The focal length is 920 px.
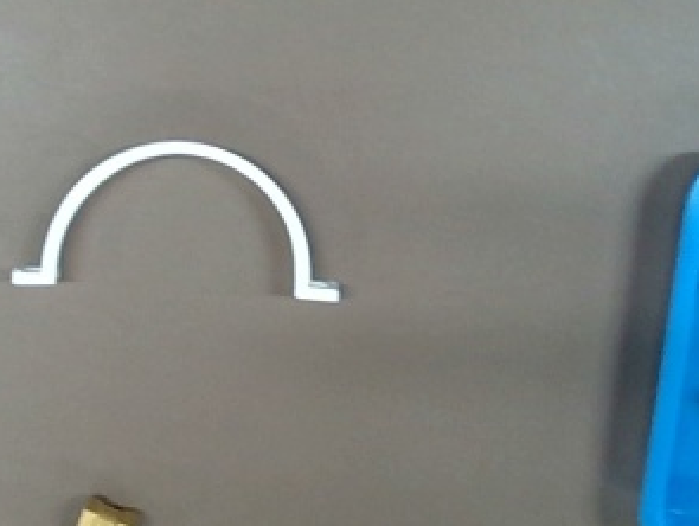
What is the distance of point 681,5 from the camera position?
0.594 metres

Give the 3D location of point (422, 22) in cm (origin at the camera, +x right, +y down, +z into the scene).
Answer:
(4.3, -14.7, 57.1)

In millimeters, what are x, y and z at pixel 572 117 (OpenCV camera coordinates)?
(136, -91, 595)

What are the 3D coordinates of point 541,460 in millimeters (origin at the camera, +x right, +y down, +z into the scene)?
(122, 129, 626)

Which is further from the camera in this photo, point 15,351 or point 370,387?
point 370,387

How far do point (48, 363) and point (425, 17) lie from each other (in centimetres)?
32.0

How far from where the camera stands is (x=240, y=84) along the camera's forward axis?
0.560 m

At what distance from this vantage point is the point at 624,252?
0.613m

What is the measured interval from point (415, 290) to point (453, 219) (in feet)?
0.166

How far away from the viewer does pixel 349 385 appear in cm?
59.9

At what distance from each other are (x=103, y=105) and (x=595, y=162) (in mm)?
309

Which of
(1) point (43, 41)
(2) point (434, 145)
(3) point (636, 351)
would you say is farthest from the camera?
(3) point (636, 351)

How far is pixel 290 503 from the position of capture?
23.83 inches

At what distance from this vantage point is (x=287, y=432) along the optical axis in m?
0.598

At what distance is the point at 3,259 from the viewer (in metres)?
0.554

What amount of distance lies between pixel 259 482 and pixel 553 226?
9.80 inches

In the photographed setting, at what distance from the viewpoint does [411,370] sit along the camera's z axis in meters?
0.604

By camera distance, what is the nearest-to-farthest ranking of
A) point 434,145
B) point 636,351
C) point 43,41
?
point 43,41
point 434,145
point 636,351

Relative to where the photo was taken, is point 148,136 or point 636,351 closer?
point 148,136

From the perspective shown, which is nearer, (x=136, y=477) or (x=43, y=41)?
(x=43, y=41)

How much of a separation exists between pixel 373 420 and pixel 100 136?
9.90 inches

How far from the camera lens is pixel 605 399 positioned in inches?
24.66

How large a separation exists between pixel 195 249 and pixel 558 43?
0.257 meters
